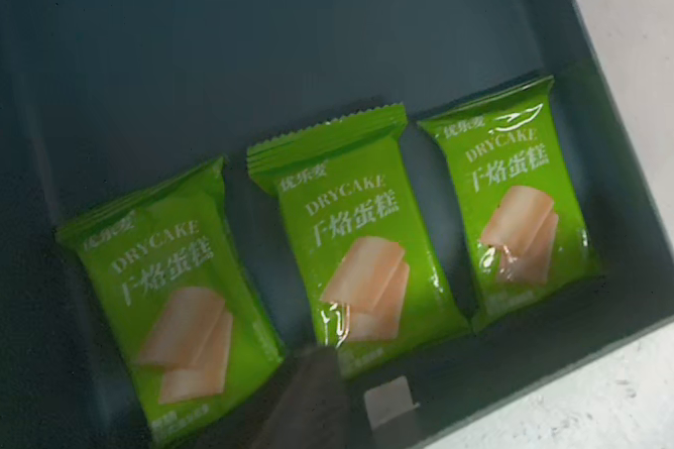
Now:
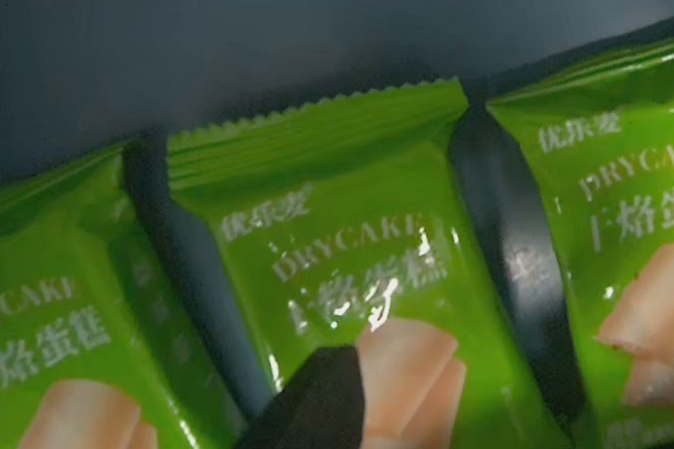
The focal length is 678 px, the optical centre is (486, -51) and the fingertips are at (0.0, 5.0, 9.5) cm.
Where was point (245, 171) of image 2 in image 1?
[291, 159]
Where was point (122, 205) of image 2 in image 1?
[222, 187]
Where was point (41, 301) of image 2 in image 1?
[174, 237]
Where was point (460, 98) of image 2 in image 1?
[404, 116]
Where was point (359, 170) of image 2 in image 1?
[353, 151]
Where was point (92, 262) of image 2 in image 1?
[207, 211]
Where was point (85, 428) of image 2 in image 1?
[189, 318]
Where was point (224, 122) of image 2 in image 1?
[280, 135]
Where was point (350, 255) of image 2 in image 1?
[347, 199]
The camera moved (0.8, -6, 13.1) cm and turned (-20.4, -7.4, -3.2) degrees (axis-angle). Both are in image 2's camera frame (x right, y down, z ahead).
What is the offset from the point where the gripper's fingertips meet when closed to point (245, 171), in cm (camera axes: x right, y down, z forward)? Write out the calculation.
In image 1: (291, 159)
Lens distortion: small
Without the rotation = (291, 159) rotated by (20.4, 7.4, 3.2) degrees = (385, -99)
Shift in y = -99 − 171 = -270 px
Pixels from centre = -99 − (-51) = -48 px
Depth = (focal length × move down − pixels from centre × move ahead) ÷ shift = (678 × (-6) − (-48) × 13.1) ÷ (-270) = (-4068 − (-628.8)) ÷ (-270) = -3439.2 ÷ (-270) = 12.7 cm
Right of the camera ≈ -4.5 cm
Down from the camera ≈ 3.9 cm
From the fingertips = (right, down, depth) − fingertips = (-4.5, 3.9, 12.7) − (0.0, 5.0, 9.5) = (-4.5, -1.1, 3.2) cm
Between the fingers? no
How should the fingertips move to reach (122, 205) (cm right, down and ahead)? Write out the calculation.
In image 1: (222, 187)
Lens distortion: small
Without the rotation = (222, 187) rotated by (20.4, 7.4, 3.2) degrees = (325, -79)
Shift in y = -79 − 205 = -284 px
Pixels from centre = -79 − (-51) = -28 px
Depth = (focal length × move down − pixels from centre × move ahead) ÷ shift = (678 × (-6) − (-28) × 13.1) ÷ (-284) = (-4068 − (-366.8)) ÷ (-284) = -3701.2 ÷ (-284) = 13.0 cm
Right of the camera ≈ -7.0 cm
Down from the camera ≈ 4.6 cm
From the fingertips = (right, down, depth) − fingertips = (-7.0, 4.6, 13.0) − (0.0, 5.0, 9.5) = (-7.0, -0.4, 3.5) cm
Between the fingers? no
